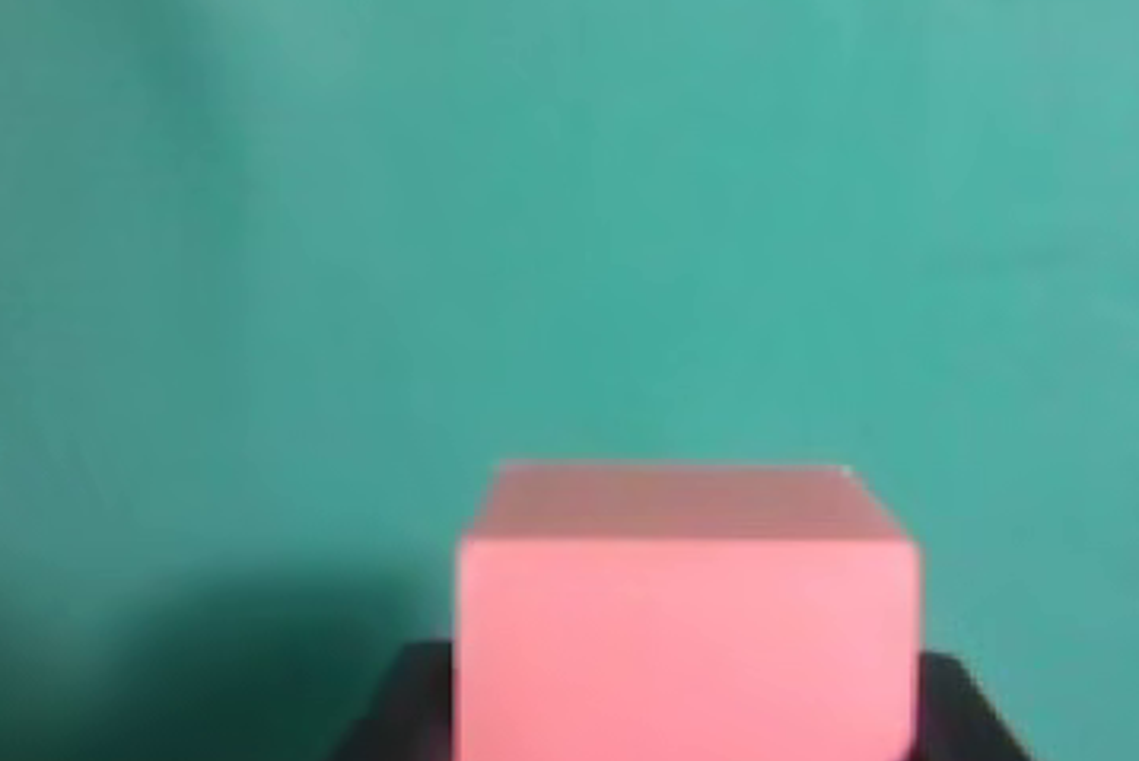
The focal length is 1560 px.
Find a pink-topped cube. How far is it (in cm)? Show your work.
Position in the image: (688, 641)
Opposite edges: (455, 727), (913, 733)
Span in the image = √((913 - 455)² + (733 - 727)²) = 458 px
True span ≈ 2.9 cm
Distance = focal length · true span / span in the image = 1560 · 2.9 / 458 = 9.9 cm
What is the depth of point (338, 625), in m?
0.270
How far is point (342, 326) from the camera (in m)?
0.267
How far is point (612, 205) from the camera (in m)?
0.248
